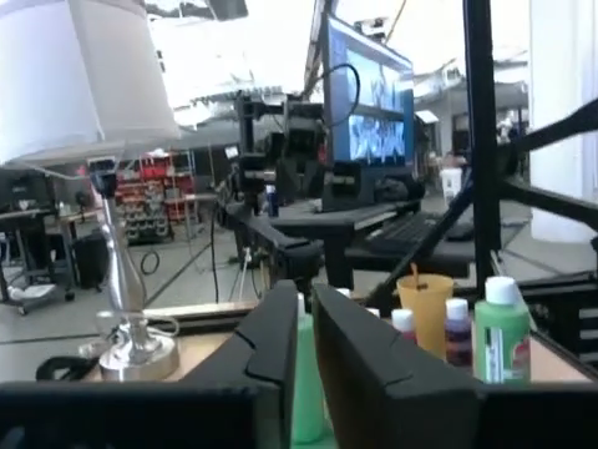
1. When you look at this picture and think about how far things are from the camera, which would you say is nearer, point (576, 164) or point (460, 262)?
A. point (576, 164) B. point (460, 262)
B.
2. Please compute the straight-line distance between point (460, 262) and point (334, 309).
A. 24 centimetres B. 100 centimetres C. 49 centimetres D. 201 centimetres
B.
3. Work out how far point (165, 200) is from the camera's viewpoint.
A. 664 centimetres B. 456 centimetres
B.
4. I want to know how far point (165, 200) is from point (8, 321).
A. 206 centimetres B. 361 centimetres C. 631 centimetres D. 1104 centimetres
A.
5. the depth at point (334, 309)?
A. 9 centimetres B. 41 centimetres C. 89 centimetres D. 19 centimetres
A.
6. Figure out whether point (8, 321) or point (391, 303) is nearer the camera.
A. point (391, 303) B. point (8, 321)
A.
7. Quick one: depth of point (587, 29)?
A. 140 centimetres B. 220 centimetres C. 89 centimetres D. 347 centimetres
D.
